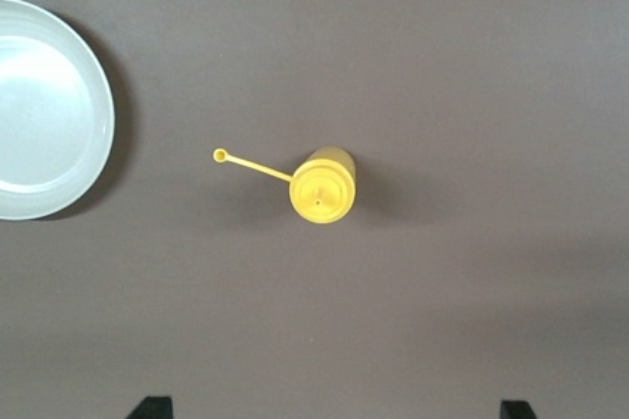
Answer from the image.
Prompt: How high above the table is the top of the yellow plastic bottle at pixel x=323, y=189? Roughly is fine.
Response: 15 cm

